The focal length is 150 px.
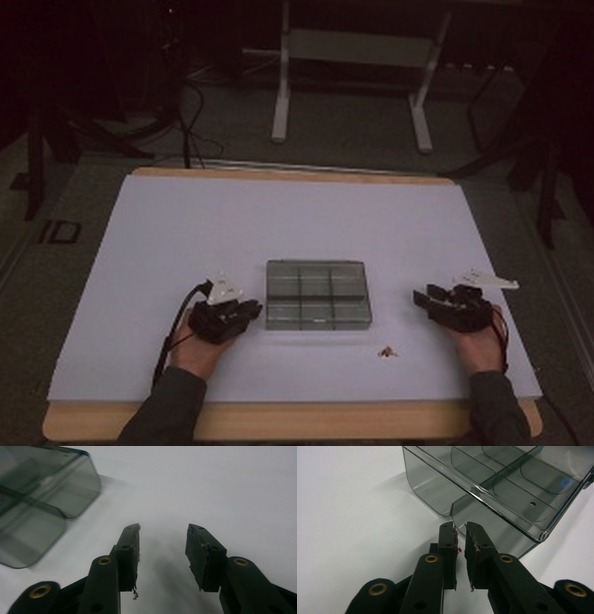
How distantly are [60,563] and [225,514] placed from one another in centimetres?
16.2

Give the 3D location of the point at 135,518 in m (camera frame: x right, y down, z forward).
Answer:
(-0.013, -0.012, 0.158)

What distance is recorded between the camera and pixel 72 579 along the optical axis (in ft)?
0.419

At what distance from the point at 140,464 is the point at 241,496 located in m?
0.135

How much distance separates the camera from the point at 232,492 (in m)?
0.162

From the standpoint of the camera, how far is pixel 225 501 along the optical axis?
0.156 m

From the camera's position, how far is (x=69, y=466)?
14.0 centimetres

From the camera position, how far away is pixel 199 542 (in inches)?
3.17

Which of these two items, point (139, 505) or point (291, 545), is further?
point (139, 505)

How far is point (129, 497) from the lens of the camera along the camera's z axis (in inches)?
6.99

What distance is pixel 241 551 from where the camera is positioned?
0.124m

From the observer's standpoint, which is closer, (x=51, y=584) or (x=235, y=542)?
(x=51, y=584)

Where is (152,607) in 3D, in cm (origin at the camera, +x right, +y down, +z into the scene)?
(0.3, 5.5, 10.9)

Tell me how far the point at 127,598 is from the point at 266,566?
109 mm

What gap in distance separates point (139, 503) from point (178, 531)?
56mm

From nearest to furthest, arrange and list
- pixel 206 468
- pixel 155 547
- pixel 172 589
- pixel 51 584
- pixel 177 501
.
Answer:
pixel 51 584
pixel 172 589
pixel 155 547
pixel 177 501
pixel 206 468

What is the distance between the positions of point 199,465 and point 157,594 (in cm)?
16.8

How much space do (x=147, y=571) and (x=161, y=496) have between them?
0.089 metres

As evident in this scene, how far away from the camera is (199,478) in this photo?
0.597ft

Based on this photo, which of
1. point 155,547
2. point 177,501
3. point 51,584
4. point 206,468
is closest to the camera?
point 51,584

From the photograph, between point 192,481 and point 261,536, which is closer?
point 261,536

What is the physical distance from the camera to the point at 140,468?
21.0 centimetres

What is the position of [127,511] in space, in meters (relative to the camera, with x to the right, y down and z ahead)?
(-0.022, -0.020, 0.165)
